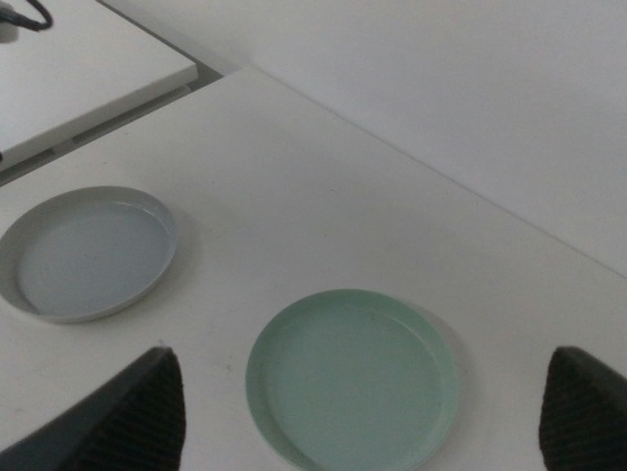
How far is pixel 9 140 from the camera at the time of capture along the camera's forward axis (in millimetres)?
755

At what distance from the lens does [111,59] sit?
89.2 centimetres

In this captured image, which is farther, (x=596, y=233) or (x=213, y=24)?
(x=213, y=24)

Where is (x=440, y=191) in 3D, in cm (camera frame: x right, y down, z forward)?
(15.5, -5.3, 71.5)

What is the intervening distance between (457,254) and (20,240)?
473 mm

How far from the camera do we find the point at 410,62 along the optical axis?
678 millimetres

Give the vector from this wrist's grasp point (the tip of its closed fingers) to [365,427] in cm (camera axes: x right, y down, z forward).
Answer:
(3.4, 13.0, 38.4)

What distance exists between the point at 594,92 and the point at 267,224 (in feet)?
1.18

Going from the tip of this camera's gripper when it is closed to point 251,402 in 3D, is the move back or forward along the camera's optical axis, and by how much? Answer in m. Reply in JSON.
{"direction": "forward", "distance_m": 0.385}

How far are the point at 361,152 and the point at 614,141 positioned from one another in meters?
0.31

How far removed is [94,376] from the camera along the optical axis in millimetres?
536

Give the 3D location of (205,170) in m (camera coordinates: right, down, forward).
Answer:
(-0.133, -0.080, 0.734)

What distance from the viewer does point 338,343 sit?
22.02 inches

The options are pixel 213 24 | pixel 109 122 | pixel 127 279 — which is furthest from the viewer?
pixel 213 24

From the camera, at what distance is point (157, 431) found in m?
0.10

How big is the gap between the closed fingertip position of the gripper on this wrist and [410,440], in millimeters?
408

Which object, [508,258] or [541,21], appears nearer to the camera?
[541,21]

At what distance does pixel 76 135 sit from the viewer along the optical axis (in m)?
0.81

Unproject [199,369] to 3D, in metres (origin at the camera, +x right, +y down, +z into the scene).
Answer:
(-0.105, 0.123, 0.542)

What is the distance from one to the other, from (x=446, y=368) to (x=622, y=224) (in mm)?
238

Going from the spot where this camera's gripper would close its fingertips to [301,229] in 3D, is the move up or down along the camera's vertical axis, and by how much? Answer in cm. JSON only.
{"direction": "up", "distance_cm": 3.9}

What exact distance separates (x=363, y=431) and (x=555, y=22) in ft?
1.31

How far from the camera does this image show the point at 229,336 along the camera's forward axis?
0.57 meters

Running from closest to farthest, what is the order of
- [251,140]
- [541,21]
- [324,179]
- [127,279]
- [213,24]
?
[541,21], [127,279], [324,179], [251,140], [213,24]

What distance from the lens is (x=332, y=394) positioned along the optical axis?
0.52m

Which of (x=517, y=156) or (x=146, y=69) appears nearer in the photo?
(x=517, y=156)

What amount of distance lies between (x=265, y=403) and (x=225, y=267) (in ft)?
0.55
